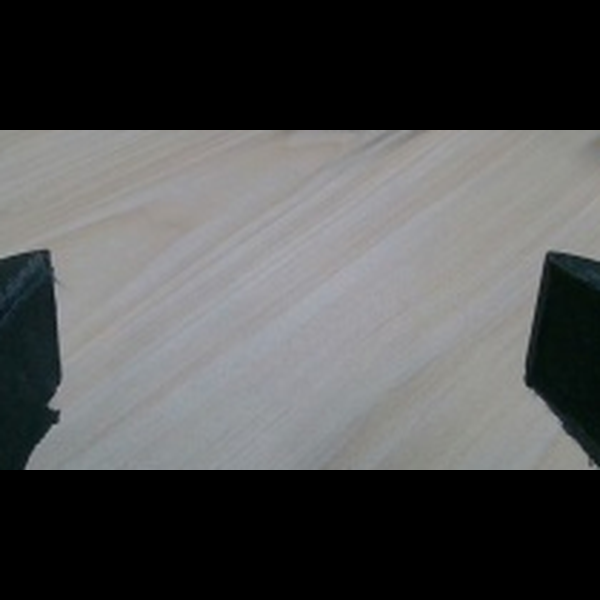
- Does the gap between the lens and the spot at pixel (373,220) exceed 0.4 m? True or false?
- False.
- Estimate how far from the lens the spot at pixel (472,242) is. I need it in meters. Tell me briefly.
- That's 0.238 m.
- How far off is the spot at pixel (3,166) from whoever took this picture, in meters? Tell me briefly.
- Approximately 0.234 m.
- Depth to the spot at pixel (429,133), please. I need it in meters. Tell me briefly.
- Looks like 0.278 m.
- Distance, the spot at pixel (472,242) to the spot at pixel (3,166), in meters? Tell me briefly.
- My estimate is 0.185 m.
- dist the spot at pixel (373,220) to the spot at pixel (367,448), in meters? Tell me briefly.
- My estimate is 0.093 m.
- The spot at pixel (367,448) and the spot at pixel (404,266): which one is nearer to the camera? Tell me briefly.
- The spot at pixel (367,448), it seems.
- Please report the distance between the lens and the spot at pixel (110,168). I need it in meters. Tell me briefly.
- It's roughly 0.241 m from the lens.
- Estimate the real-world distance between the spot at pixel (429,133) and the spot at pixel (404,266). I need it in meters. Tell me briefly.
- Close to 0.083 m.
